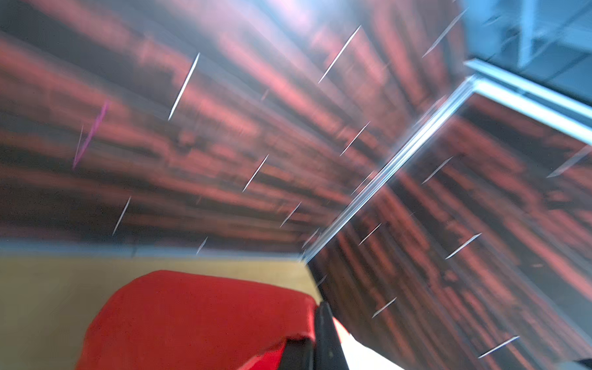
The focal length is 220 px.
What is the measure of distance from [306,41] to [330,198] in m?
0.525

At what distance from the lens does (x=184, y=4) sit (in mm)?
347

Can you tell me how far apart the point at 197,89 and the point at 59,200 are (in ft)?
1.123

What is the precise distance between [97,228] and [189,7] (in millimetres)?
487

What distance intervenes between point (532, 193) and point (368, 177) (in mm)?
472

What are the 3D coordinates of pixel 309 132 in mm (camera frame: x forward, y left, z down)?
(591, -40, -129)

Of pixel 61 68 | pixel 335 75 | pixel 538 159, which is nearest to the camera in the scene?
pixel 61 68

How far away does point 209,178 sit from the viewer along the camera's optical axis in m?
0.563

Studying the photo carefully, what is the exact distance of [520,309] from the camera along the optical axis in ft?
1.742

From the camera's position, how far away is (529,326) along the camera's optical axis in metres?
0.513

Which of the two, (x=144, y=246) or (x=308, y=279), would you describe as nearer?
(x=144, y=246)

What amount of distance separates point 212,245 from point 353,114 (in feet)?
1.916

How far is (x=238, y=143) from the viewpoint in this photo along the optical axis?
52.8 cm

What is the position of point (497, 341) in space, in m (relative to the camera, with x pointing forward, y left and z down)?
(0.547, -0.545, 0.394)

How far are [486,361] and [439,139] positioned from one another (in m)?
0.648

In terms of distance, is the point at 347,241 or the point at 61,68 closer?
the point at 61,68

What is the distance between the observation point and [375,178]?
883mm

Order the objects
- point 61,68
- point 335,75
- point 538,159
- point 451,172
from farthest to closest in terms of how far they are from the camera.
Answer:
point 451,172
point 538,159
point 335,75
point 61,68

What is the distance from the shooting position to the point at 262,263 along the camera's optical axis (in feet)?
2.819

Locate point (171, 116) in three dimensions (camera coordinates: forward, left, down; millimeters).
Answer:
(439, 233, -122)

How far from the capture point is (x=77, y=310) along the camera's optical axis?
46.6 centimetres

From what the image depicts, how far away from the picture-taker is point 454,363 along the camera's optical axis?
60.1 centimetres

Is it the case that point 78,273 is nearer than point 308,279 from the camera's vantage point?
Yes
